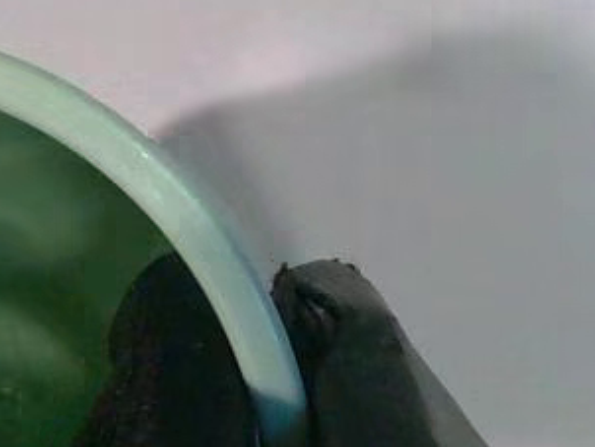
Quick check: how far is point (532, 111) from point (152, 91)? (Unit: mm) 87 mm
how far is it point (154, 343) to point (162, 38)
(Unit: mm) 141 mm
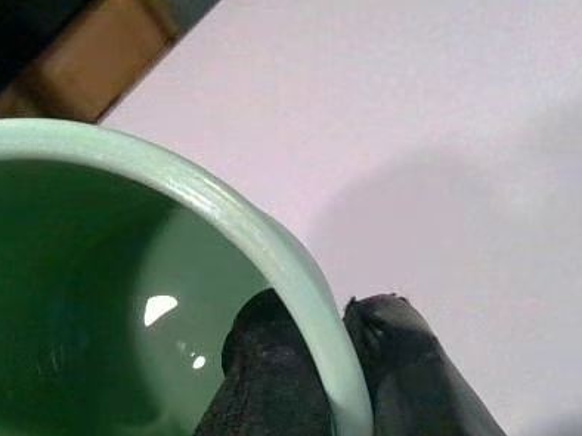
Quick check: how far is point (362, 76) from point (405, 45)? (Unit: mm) 35 mm
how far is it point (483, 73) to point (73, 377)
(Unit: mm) 289 mm
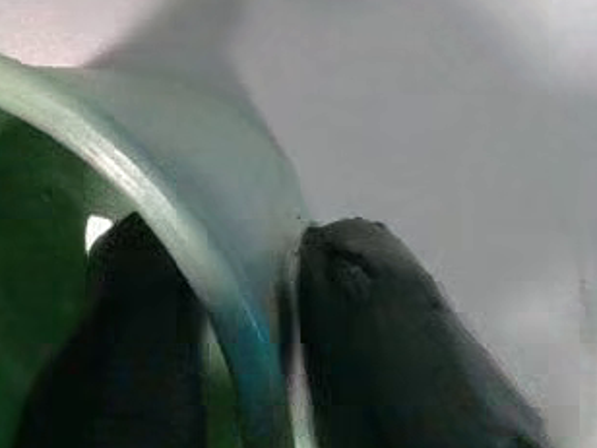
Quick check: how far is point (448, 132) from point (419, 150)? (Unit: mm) 6 mm
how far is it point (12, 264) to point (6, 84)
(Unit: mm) 79 mm
